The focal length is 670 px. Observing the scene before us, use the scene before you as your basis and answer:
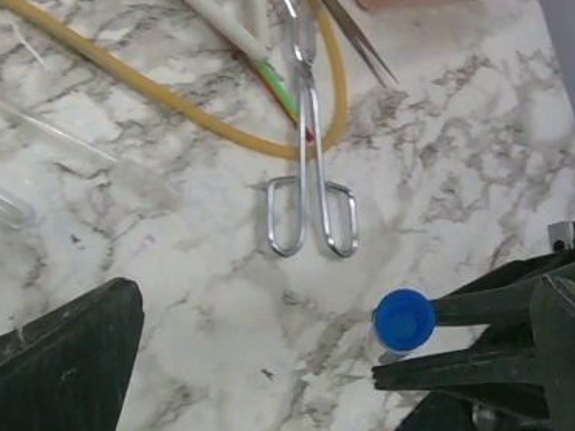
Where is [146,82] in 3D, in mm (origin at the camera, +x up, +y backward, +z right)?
(69, -360, -72)

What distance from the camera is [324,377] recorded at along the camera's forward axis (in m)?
0.425

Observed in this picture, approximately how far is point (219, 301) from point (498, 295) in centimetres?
21.2

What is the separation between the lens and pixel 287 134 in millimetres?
430

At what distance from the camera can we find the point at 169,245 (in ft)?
1.194

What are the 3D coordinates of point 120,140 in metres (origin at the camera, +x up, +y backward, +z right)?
(0.038, -0.353, -0.083)

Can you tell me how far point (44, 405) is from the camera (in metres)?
0.107

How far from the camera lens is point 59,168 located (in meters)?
0.331

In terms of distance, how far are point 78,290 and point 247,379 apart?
10.9 cm

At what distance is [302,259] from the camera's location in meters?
0.426

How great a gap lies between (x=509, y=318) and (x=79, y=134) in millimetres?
231

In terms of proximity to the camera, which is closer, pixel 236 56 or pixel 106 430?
pixel 106 430

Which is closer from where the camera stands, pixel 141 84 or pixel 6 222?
pixel 6 222

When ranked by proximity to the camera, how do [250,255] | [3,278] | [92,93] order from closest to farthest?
[3,278], [92,93], [250,255]

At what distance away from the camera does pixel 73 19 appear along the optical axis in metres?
0.345

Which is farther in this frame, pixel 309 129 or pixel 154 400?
pixel 309 129

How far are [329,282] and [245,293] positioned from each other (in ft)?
0.224

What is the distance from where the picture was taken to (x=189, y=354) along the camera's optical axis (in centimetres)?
36.3

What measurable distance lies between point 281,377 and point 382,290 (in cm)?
10.8

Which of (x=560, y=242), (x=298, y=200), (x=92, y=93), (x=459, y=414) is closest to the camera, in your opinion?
(x=560, y=242)

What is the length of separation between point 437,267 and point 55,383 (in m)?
0.437

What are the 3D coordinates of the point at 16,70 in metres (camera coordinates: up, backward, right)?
(0.066, -0.323, -0.123)

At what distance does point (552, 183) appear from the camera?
67.2cm
